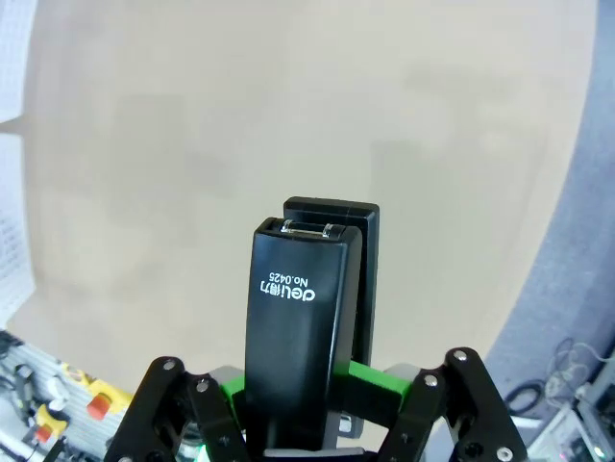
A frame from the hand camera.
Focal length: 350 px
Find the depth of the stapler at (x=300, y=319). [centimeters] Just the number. 9.6
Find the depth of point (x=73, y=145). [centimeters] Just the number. 26.4
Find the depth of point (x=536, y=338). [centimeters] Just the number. 131.1
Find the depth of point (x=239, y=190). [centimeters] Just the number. 26.7
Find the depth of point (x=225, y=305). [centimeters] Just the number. 31.0
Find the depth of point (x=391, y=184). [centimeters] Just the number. 25.5
